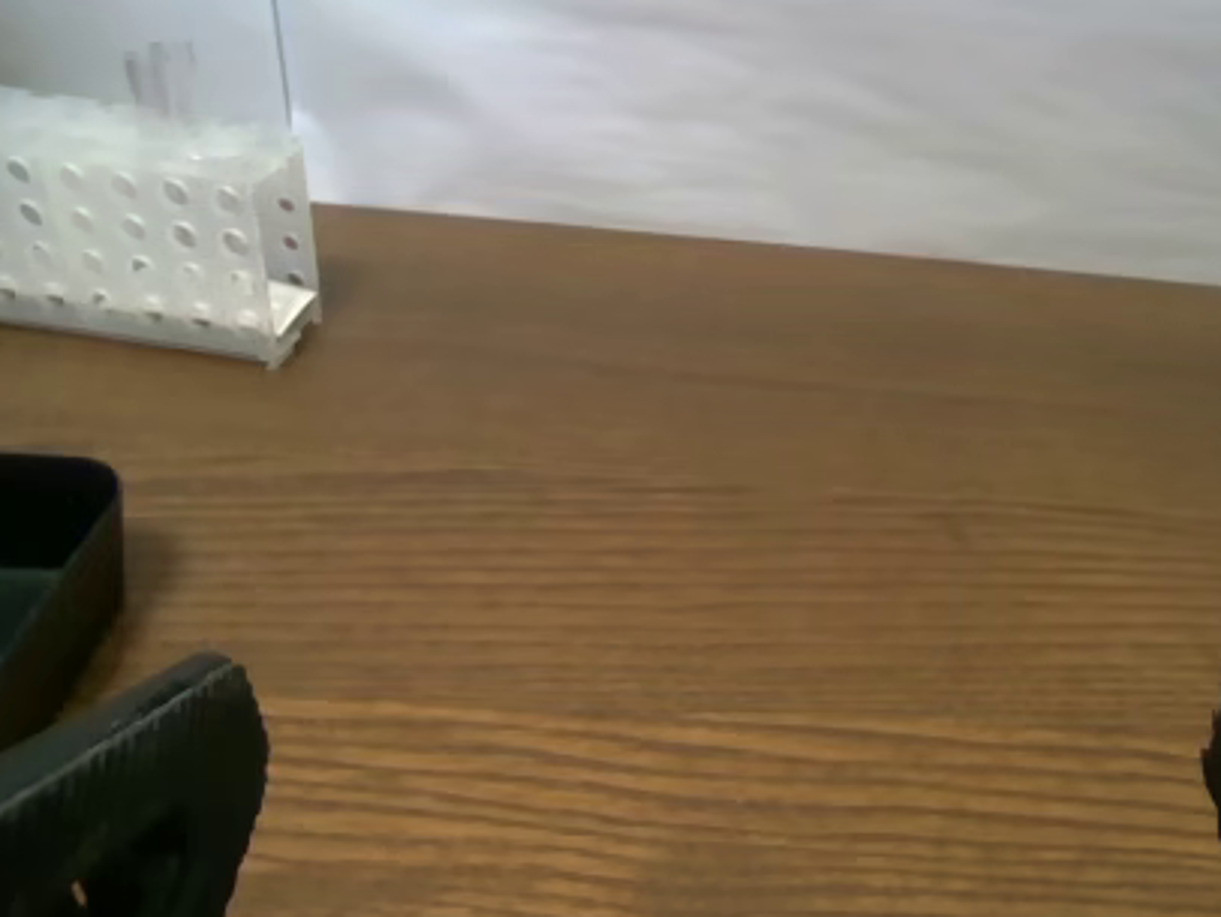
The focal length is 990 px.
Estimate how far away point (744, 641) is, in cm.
33.5
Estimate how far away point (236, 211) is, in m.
0.409
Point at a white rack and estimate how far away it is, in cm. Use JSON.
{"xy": [79, 214], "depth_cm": 41.1}
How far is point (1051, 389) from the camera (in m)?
0.513
